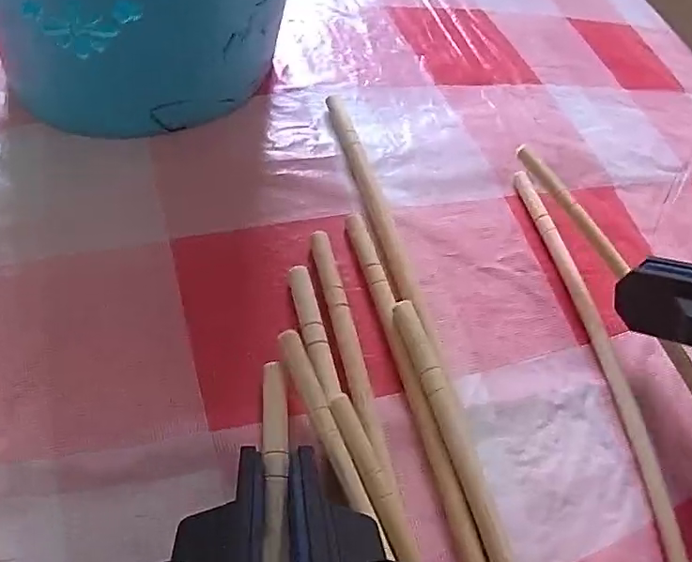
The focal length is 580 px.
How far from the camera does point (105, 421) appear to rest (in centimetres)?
12.4

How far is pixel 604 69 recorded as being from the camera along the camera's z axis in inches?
10.08

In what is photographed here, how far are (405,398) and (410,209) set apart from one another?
0.205 feet

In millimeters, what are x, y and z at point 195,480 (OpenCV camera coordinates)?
(-33, 45, 123)

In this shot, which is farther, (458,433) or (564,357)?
(564,357)

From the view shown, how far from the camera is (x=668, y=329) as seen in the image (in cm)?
14.3

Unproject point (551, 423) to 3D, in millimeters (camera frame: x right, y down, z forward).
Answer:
(58, 38, 150)

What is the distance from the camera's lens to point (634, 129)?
0.235m

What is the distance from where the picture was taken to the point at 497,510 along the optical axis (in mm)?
132

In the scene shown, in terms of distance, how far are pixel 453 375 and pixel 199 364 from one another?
0.066m

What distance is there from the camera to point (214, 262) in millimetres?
155

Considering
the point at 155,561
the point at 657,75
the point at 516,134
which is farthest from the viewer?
the point at 657,75

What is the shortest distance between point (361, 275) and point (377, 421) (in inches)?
1.72

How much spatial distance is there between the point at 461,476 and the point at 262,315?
0.215 ft

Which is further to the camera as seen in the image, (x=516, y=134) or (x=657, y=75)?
(x=657, y=75)

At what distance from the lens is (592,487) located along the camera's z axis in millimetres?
142

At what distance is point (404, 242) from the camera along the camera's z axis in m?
0.172

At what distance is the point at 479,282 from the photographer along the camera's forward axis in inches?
6.71

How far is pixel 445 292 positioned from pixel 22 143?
14.1cm

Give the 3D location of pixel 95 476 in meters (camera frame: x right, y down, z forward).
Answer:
(-0.056, 0.044, 0.117)

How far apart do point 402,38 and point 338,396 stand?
0.161 m

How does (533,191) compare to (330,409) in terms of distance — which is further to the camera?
(533,191)

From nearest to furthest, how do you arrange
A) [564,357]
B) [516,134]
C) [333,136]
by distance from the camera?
[564,357], [333,136], [516,134]
